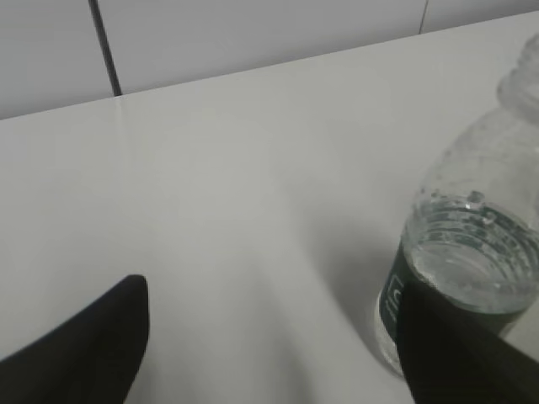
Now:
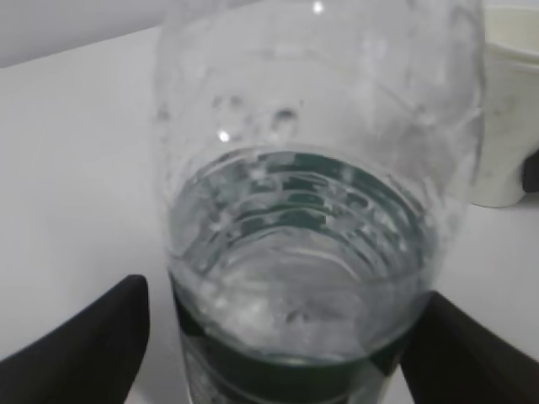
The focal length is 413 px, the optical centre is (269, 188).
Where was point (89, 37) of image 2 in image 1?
[322, 49]
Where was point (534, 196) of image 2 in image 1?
out of view
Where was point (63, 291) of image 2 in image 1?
[301, 237]
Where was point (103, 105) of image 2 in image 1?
[328, 112]
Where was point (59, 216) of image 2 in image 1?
[298, 190]
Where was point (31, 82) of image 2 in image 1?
[281, 84]
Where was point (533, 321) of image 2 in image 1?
out of view
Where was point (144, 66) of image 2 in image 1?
[361, 83]
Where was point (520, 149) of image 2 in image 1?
out of view
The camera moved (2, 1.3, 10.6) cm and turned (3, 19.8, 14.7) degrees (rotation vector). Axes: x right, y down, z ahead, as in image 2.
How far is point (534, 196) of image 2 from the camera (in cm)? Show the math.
In image 1: out of view, so can't triangulate
Depth by eye ≈ 23.7 cm
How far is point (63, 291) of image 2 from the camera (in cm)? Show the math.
In image 1: (301, 237)
Lens distortion: small
Without the rotation = (301, 237) rotated by (-3, -19.8, -14.7) degrees = (172, 269)
Parallax in x = 172 − 63 = 109 px
Pixels from centre = 172 − 269 = -97 px
Depth = (focal length × move right − pixels from centre × move ahead) / parallax = (413 × 2 − (-97) × 10.6) / 109 = (826 − (-1028.2)) / 109 = 1854.2 / 109 = 17.0 cm
